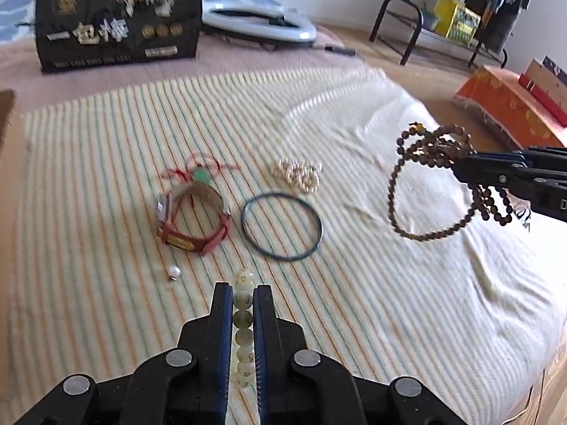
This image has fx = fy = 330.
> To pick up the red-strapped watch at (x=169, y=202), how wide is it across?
About 56 mm
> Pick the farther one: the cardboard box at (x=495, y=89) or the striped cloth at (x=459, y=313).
The cardboard box
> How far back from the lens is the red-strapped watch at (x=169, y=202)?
About 249 mm
